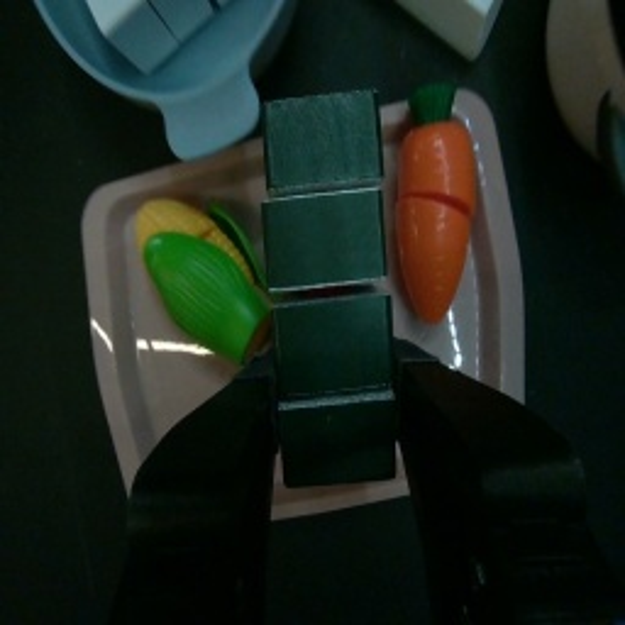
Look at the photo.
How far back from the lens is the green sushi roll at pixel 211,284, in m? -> 0.17 m
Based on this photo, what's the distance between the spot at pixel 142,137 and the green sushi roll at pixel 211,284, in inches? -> 3 in
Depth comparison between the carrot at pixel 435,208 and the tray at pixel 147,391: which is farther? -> The tray
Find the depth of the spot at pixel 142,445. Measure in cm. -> 21 cm
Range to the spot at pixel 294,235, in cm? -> 11 cm
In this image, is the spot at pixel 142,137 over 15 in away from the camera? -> No
